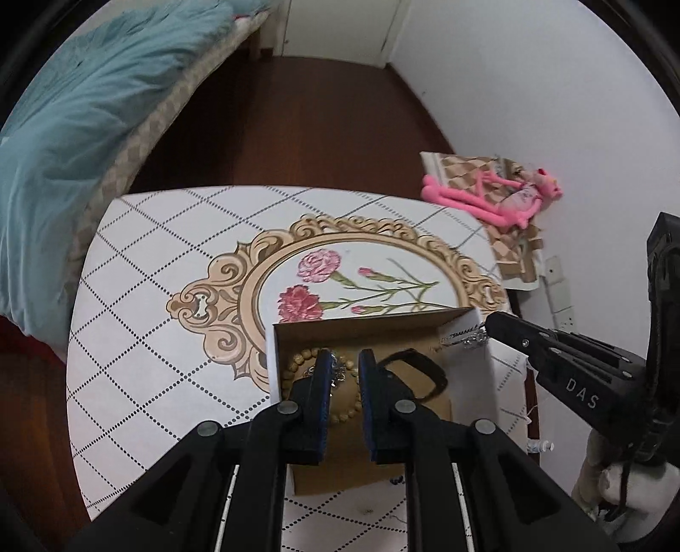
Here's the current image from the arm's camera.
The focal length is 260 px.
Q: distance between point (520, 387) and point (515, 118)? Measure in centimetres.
98.3 centimeters
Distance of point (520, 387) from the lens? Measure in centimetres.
27.3 centimeters
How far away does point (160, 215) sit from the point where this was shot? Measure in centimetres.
25.5 centimeters
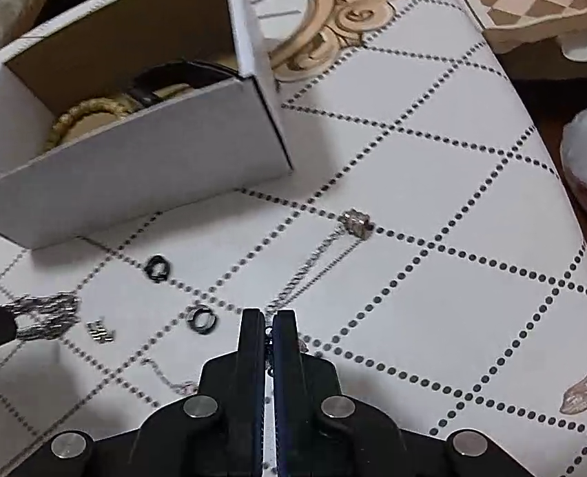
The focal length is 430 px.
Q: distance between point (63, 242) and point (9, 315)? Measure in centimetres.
6.9 centimeters
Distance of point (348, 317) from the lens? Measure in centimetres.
18.0 centimeters
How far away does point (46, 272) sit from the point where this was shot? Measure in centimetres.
23.0 centimeters
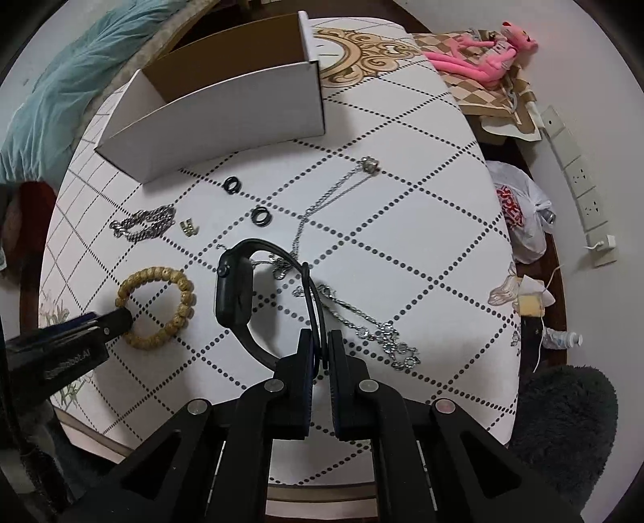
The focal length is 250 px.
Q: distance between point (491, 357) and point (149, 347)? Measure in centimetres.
24.8 centimeters
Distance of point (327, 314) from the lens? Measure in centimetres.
14.9 centimeters
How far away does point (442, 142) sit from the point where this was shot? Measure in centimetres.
16.5 centimeters
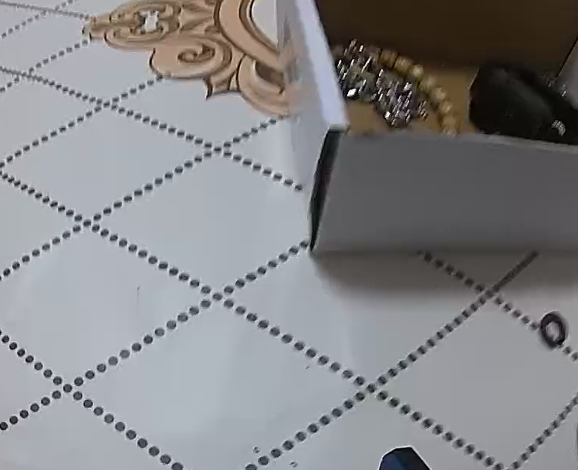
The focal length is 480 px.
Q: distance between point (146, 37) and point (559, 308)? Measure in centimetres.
24.6 centimeters
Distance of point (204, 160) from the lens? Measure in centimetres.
20.0 centimeters
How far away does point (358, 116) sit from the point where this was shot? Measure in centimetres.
21.6 centimeters
